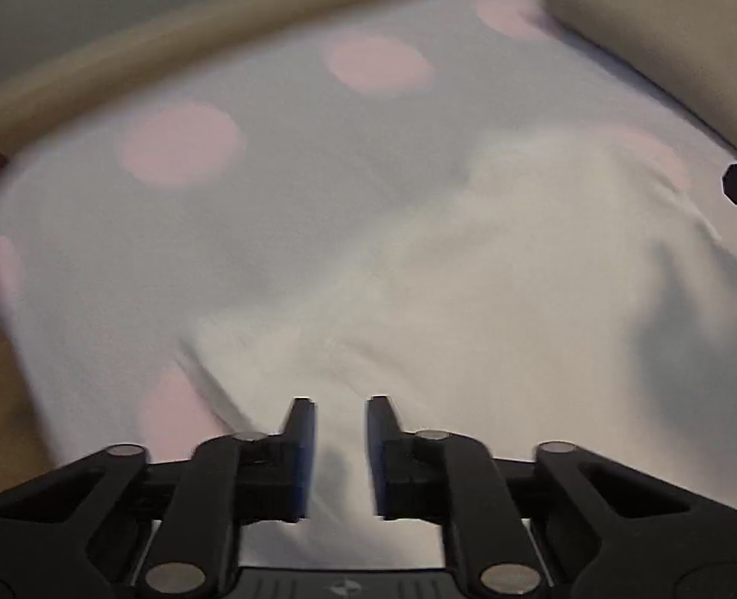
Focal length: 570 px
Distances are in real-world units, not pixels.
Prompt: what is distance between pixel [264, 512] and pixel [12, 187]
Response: 25.9 cm

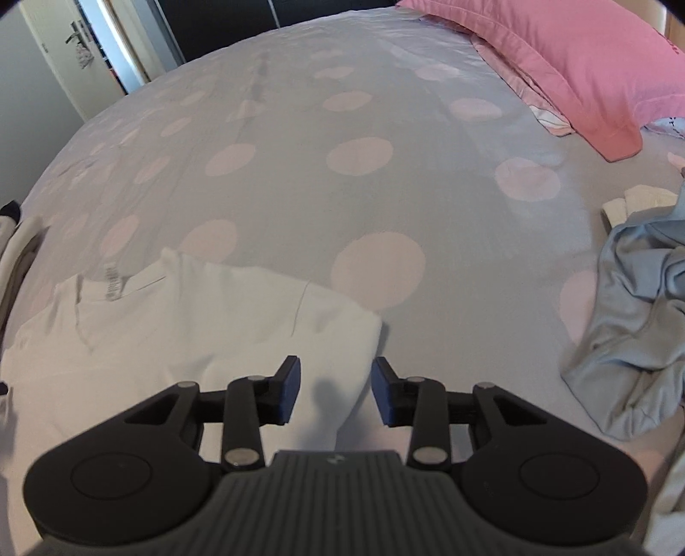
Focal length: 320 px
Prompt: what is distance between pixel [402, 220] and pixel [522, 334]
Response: 13.3 cm

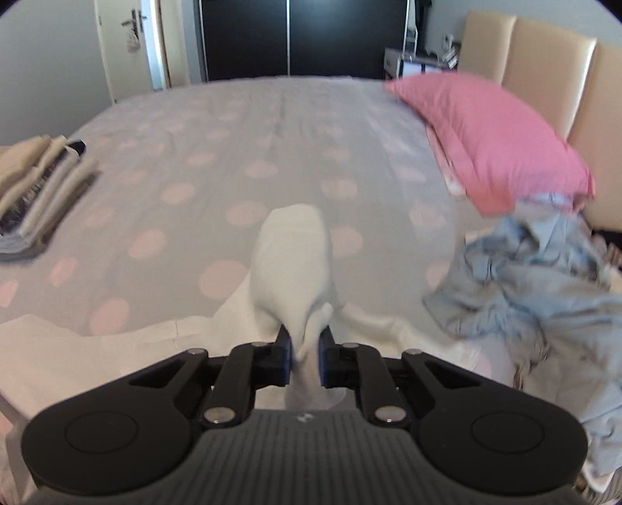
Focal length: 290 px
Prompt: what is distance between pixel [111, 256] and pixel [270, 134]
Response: 50.9 cm

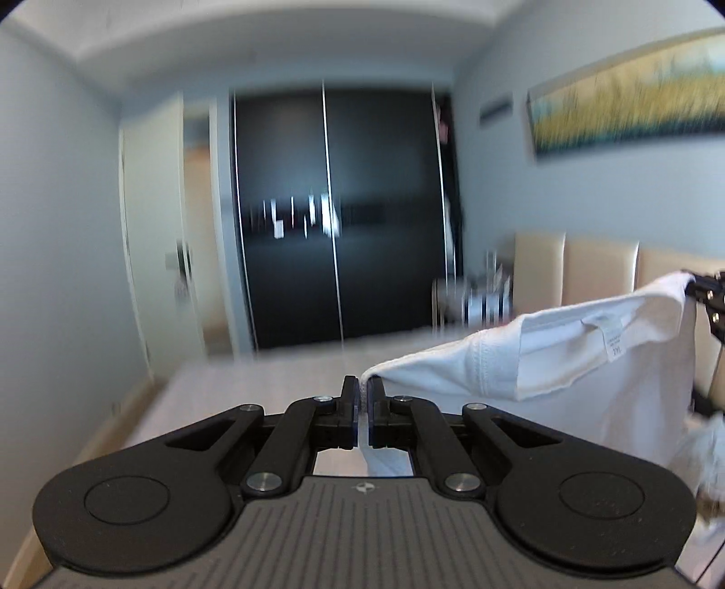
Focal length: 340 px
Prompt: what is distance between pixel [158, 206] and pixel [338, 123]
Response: 137.1 cm

